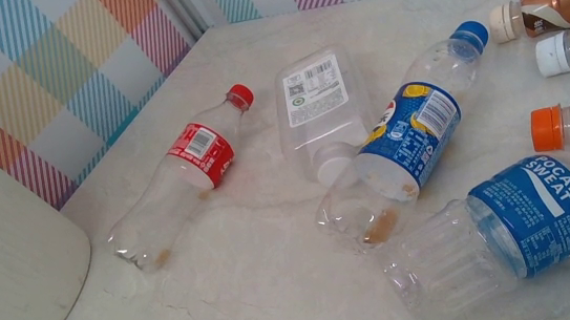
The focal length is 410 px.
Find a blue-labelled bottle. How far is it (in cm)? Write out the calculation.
Position in the image: (528, 218)
Edge pixels: (496, 175), (548, 267)
Apparent size = √((548 - 496)² + (267 - 175)²) = 106 px
Actual size ≈ 6.0 cm
Distance from the camera = focal length · actual size / apparent size = 410 · 6.0 / 106 = 23.2 cm
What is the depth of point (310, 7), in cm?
64.7
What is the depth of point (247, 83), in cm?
58.0
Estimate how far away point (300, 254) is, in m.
0.361
